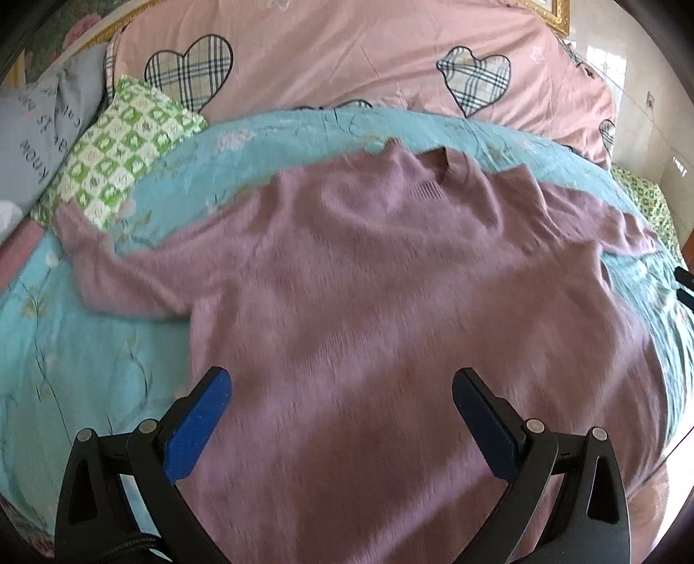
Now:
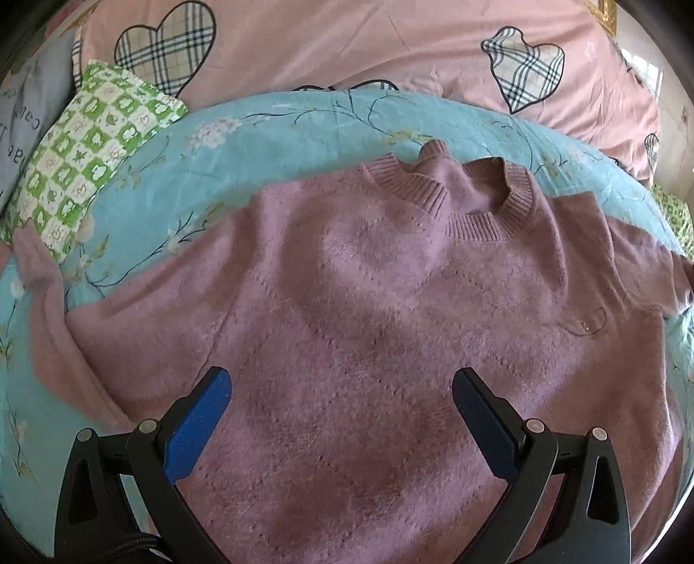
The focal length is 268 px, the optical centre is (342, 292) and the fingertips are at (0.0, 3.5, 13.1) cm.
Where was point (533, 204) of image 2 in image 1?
[468, 174]
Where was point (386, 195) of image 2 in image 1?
[360, 172]
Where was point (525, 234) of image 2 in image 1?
[463, 194]
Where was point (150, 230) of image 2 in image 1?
[190, 203]
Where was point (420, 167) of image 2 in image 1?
[382, 155]
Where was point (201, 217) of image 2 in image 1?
[232, 193]
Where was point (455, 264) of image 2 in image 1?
[408, 209]
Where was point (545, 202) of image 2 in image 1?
[480, 173]
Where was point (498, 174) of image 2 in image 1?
[442, 157]
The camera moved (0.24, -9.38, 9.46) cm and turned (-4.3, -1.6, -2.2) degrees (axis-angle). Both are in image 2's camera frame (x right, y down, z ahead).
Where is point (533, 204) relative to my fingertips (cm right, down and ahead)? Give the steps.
Match in image 1: (468, 174)
Lens distortion: too large to triangulate
Depth ≈ 19.8 cm
Right of the camera ≈ 18.3 cm
Down from the camera ≈ -8.3 cm
From the fingertips = (right, down, depth) − fingertips = (18.3, -8.3, 19.8) − (0.0, 3.5, 13.1) = (18.3, -11.8, 6.7) cm
Between the fingers? no
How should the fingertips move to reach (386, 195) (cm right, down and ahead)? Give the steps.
Match in image 1: (360, 172)
Lens distortion: too large to triangulate
Depth ≈ 20.6 cm
Right of the camera ≈ 3.6 cm
Down from the camera ≈ -7.8 cm
From the fingertips = (right, down, depth) − fingertips = (3.6, -7.8, 20.6) − (0.0, 3.5, 13.1) = (3.6, -11.3, 7.5) cm
Between the fingers? no
